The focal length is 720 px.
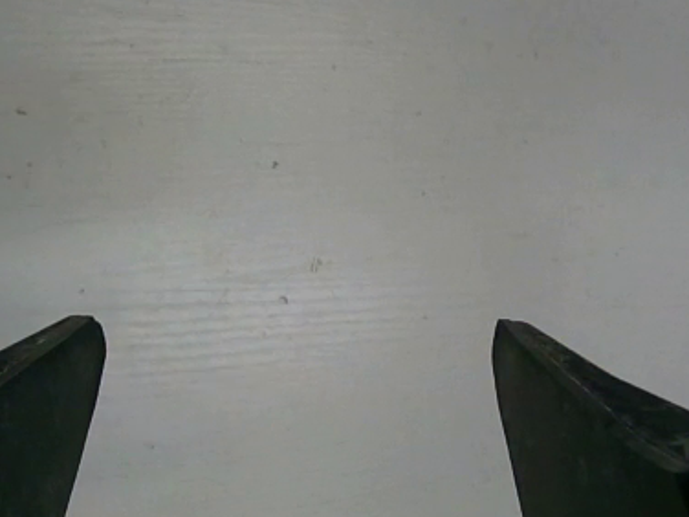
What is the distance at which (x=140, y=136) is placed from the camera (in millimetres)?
264

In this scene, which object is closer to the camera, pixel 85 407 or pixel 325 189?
pixel 85 407

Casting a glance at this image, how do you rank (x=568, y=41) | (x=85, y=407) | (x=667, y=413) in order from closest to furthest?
1. (x=667, y=413)
2. (x=85, y=407)
3. (x=568, y=41)

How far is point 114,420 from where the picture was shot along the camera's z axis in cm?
27.8

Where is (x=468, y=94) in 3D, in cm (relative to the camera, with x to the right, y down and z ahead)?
(5.4, -7.2, 31.6)

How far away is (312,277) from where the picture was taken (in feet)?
0.990

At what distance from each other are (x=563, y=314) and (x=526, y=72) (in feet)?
0.392

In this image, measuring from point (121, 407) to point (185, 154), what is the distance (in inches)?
4.00

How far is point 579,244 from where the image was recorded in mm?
357

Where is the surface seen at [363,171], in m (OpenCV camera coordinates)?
(0.008, -0.037, 0.303)

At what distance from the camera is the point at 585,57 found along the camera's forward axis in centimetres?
33.8

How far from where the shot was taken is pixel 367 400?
32.3 cm

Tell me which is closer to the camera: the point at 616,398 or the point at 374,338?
the point at 616,398

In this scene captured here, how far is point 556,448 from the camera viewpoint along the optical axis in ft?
0.366

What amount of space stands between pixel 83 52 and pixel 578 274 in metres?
0.248

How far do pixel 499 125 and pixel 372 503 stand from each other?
0.598 feet

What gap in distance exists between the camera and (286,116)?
28.5 cm

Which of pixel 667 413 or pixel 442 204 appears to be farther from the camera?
pixel 442 204

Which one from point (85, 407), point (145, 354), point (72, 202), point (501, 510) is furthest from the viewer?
point (501, 510)

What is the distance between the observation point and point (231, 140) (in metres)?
0.278

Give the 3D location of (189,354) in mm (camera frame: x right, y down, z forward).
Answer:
(-62, 38, 286)

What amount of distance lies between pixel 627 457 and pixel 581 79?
11.25 inches

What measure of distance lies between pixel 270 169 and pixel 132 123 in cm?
5.6
